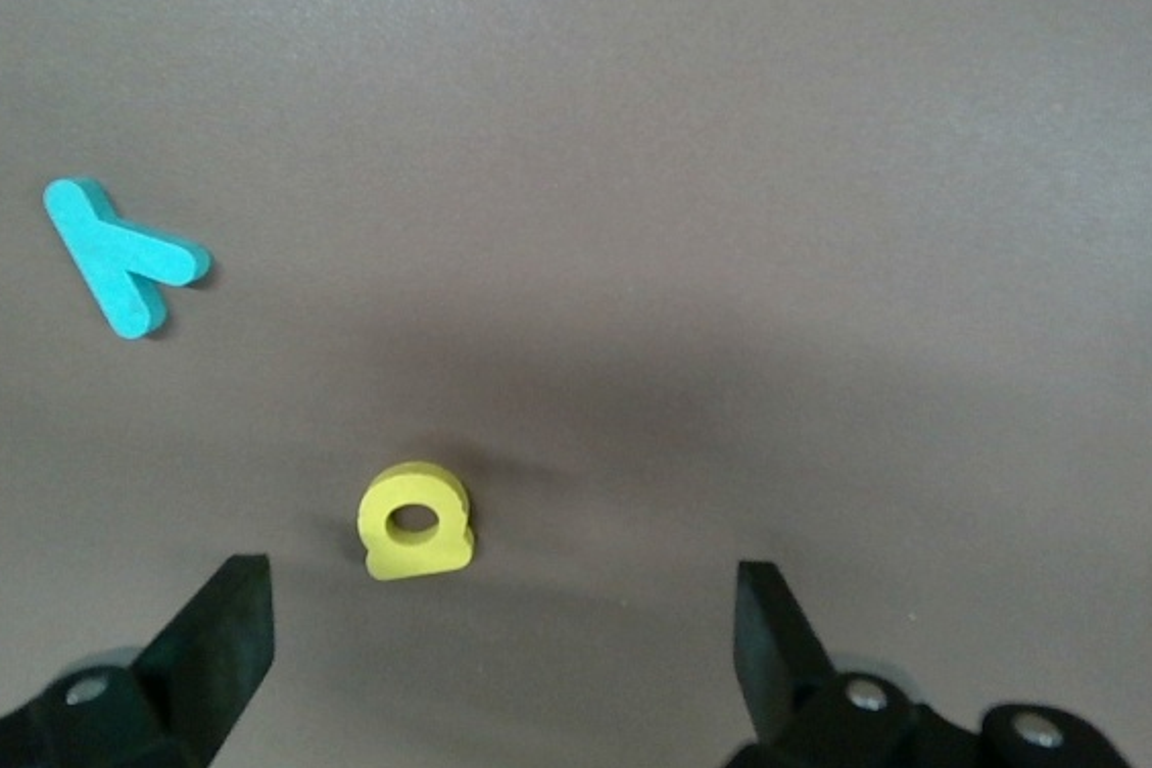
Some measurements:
teleop here, will the yellow rounded letter at column 417, row 525 fit between the pads at 1 centimetre open?
A: No
B: Yes
A
Estimate the distance between the camera and the yellow rounded letter at column 417, row 525.
A: 11.5 centimetres
B: 18.6 centimetres
C: 4.4 centimetres
D: 7.1 centimetres
B
